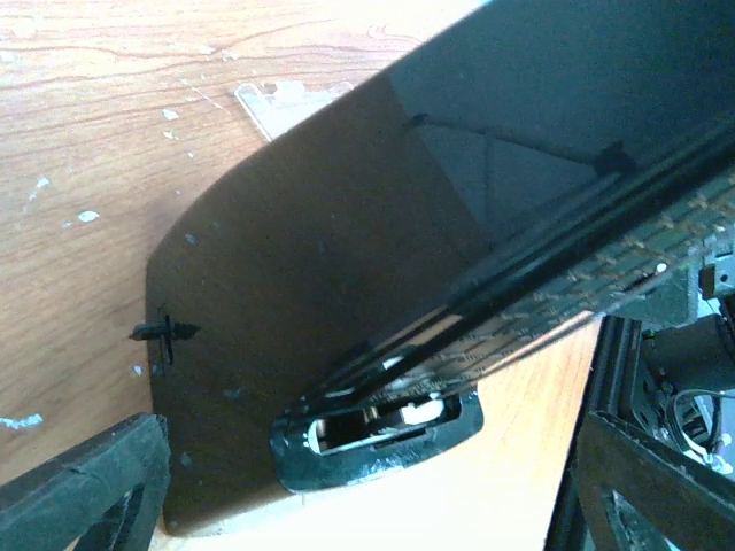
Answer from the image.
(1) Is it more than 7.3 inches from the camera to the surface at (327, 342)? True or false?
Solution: False.
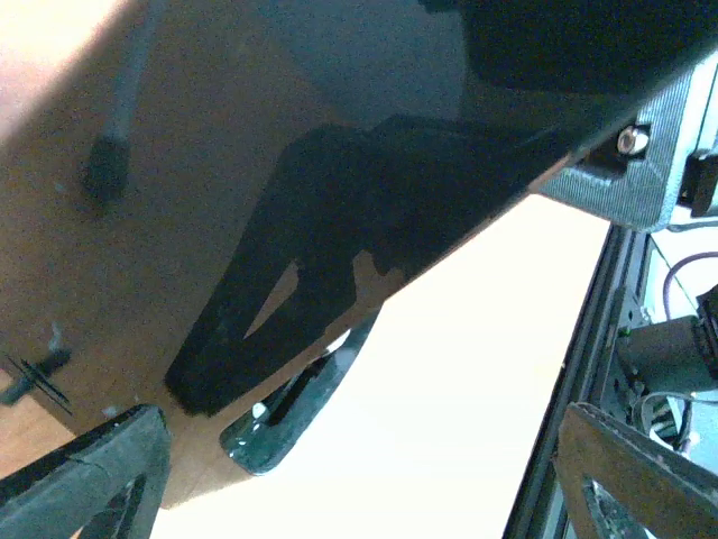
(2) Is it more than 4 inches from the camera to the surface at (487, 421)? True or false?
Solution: True.
